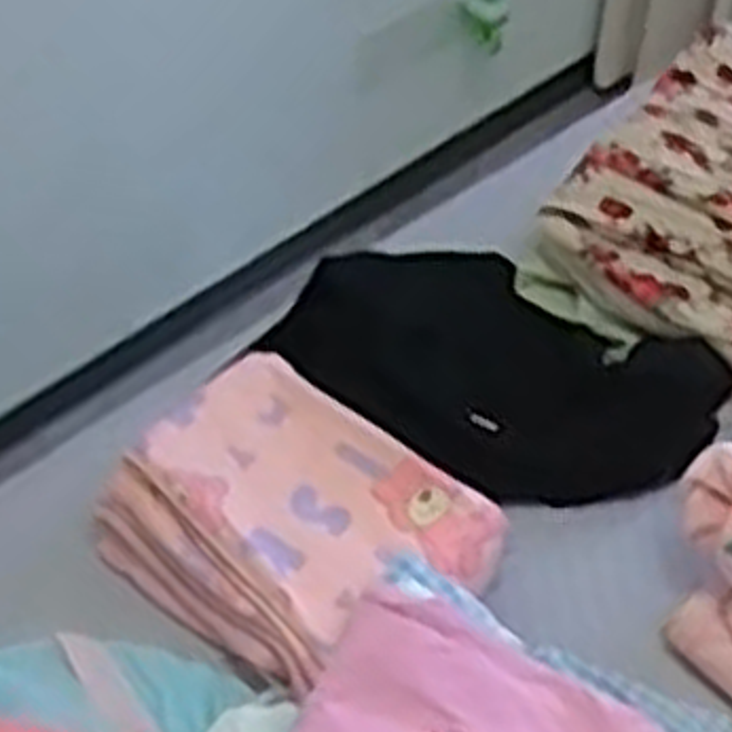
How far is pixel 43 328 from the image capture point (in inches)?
70.79

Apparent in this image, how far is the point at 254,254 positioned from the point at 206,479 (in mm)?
938

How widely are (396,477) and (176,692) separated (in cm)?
21.9

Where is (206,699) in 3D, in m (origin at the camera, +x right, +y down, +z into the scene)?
(-0.110, 0.230, 1.100)

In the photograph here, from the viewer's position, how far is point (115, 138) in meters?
1.660

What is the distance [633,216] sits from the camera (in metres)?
1.348

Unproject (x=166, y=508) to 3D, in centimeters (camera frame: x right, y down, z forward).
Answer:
(-14.4, 10.3, 115.6)

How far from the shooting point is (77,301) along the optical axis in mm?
1814

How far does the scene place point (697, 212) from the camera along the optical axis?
1.341 meters

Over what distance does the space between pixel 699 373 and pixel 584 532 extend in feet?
0.546

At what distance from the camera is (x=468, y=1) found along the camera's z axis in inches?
82.87

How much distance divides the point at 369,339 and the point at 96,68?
1.418ft

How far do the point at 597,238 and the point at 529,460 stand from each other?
0.206m

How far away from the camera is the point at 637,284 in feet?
4.387

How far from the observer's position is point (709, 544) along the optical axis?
111.1 cm

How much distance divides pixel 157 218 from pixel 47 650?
80.0 centimetres

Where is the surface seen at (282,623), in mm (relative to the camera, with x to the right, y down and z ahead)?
(-56, 173, 1076)

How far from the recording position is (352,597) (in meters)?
1.099
